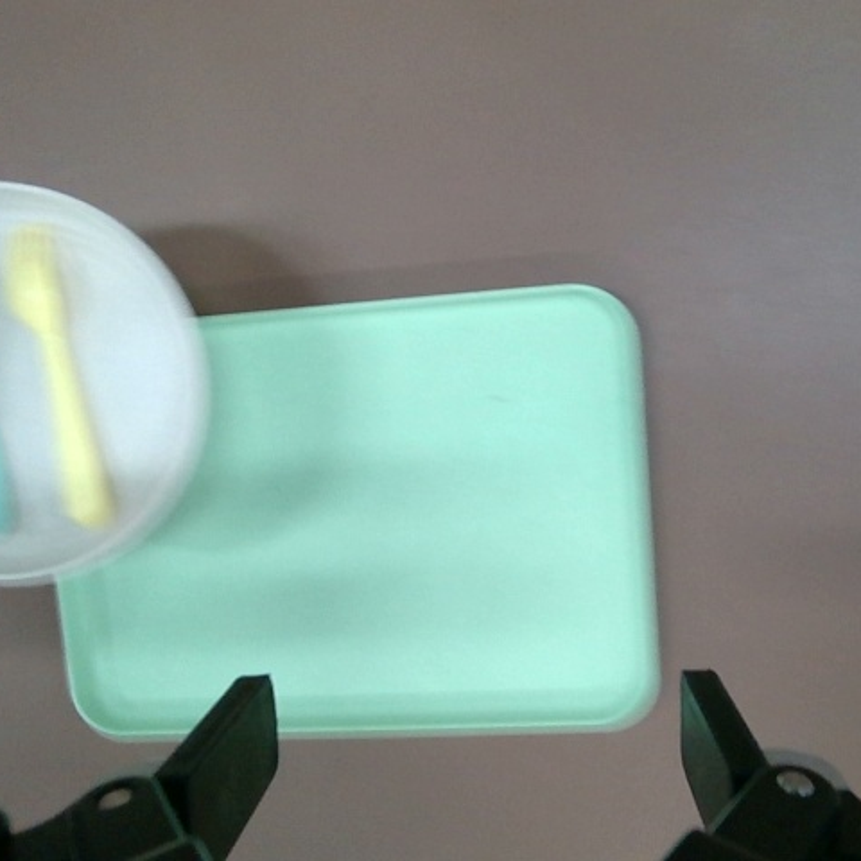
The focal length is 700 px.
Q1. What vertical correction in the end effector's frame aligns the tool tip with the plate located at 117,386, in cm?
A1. Shift 5.9 cm up.

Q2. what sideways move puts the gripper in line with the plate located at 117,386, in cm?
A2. About 22.1 cm to the left, I think.

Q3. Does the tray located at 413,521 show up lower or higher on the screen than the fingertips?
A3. In the 2D image, the tray located at 413,521 appears higher than the fingertips.

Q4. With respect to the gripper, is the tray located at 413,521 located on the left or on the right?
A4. Left.

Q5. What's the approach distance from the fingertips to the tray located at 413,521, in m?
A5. That'd be 0.259 m.

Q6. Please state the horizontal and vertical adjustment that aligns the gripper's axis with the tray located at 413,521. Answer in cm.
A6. Move 5.5 cm to the left and 2.4 cm down.

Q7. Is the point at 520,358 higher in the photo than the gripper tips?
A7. Yes.

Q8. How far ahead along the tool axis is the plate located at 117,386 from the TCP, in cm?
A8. Approximately 24.3 cm.

